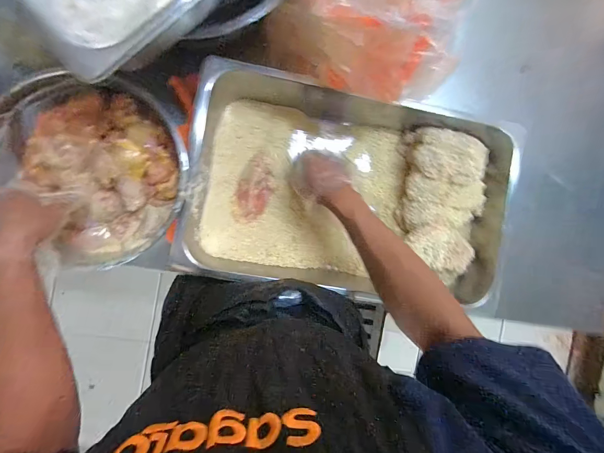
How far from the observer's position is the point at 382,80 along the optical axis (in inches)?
17.63

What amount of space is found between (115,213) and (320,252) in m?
0.34

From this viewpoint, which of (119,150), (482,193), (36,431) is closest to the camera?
(36,431)

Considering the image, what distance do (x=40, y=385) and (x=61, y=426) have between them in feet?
0.16

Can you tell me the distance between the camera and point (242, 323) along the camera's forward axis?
0.37 metres

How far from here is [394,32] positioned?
372 mm

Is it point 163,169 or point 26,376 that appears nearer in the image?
point 26,376

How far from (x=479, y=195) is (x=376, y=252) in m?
0.25

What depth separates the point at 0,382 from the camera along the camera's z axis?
1.005ft

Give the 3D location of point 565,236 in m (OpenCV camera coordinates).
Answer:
(0.560, 0.022, 0.674)

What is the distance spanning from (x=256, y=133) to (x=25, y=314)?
0.40 m

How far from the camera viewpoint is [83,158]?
46.0cm

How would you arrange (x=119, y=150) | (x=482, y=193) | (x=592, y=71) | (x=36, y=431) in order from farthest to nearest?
(x=592, y=71), (x=482, y=193), (x=119, y=150), (x=36, y=431)

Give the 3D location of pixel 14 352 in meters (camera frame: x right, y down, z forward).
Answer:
(-0.286, 0.125, 0.315)

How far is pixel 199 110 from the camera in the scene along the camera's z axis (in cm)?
47.3

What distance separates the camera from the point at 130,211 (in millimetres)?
472

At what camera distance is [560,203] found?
678 millimetres

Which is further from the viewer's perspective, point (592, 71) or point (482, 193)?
point (592, 71)

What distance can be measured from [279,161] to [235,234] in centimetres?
15.2

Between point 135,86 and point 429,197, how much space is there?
47.5cm

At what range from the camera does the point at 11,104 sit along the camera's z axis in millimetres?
432

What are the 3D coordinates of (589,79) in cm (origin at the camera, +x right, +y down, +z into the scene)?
(65.0, -33.2, 71.5)

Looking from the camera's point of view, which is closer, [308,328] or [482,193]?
[308,328]
